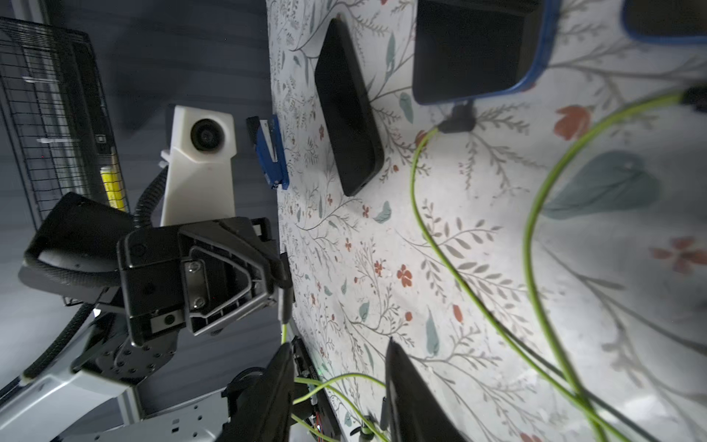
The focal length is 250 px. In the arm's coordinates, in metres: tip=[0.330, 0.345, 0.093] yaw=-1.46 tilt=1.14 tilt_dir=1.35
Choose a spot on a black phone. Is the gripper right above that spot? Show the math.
Black phone: pixel (354, 137)
Where the gripper would land: (484, 309)
Offset right in the image ≈ -0.123 m
Offset up in the image ≈ 0.095 m
Image right, in the arm's axes = (cos(yaw), sin(yaw)) = (cos(-1.46), sin(-1.46)) = (0.111, -0.994)
Image up, in the arm's axes = (-sin(yaw), cos(yaw)) = (0.994, 0.111)
Move = offset right × image right + offset up × image up = -0.123 × (0.111, -0.994) + 0.095 × (0.994, 0.111) = (0.081, 0.133) m
Goal = tip + move = (0.330, 0.345) + (0.081, 0.133) = (0.411, 0.478) m
Length of the move = √(0.081² + 0.133²) = 0.156 m
Lined up (within 0.02 m)? 0.156 ≥ 0.02, so no
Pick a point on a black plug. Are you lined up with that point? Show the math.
Black plug: pixel (462, 120)
Where the gripper would land: (484, 309)
Offset right in the image ≈ -0.016 m
Offset up in the image ≈ 0.091 m
Image right, in the arm's axes = (cos(yaw), sin(yaw)) = (cos(-1.46), sin(-1.46)) = (0.111, -0.994)
Image up, in the arm's axes = (-sin(yaw), cos(yaw)) = (0.994, 0.111)
Move = offset right × image right + offset up × image up = -0.016 × (0.111, -0.994) + 0.091 × (0.994, 0.111) = (0.089, 0.026) m
Goal = tip + move = (0.330, 0.345) + (0.089, 0.026) = (0.419, 0.371) m
Length of the move = √(0.089² + 0.026²) = 0.093 m
Lined up (within 0.02 m)? 0.093 ≥ 0.02, so no
